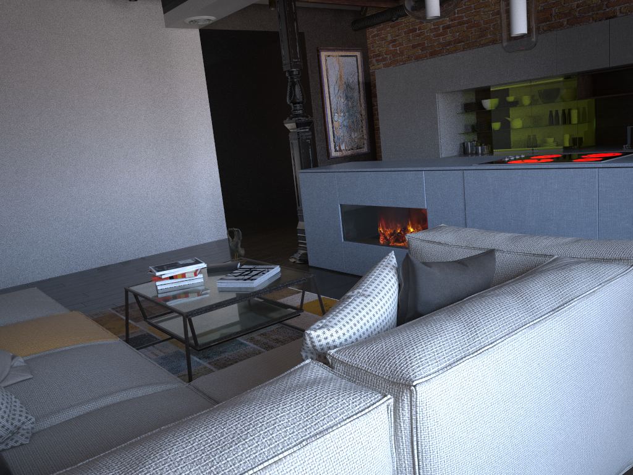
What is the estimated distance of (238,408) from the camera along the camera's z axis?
3.24 feet

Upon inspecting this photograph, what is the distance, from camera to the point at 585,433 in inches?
55.0

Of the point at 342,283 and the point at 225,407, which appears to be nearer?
the point at 225,407

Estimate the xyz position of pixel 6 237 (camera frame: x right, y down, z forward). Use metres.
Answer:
(-2.93, -0.04, 5.19)

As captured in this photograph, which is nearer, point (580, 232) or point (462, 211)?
point (580, 232)

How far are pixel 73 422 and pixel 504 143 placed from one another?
5452 mm

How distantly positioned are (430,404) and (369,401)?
14cm

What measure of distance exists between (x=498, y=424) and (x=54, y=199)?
524 cm

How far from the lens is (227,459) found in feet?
2.83

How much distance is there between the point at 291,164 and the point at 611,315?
21.7ft

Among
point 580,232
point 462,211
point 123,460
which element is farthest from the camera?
point 462,211

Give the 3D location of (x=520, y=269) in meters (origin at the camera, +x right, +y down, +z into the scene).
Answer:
(0.73, 0.10, 1.97)

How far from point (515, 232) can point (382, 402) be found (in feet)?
7.74

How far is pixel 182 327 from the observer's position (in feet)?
9.58

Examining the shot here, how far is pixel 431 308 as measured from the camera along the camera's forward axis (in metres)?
1.52

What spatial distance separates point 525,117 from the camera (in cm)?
574

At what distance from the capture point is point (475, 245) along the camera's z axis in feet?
7.15

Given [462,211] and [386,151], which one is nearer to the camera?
[462,211]

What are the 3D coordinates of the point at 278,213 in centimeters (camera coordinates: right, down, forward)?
(-58, -43, 834)

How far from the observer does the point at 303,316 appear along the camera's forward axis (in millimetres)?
3452

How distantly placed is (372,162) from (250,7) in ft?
10.4

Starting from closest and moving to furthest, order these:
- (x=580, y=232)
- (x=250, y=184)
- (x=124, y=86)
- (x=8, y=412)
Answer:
(x=8, y=412) → (x=580, y=232) → (x=124, y=86) → (x=250, y=184)

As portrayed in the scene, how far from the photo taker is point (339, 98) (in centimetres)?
748
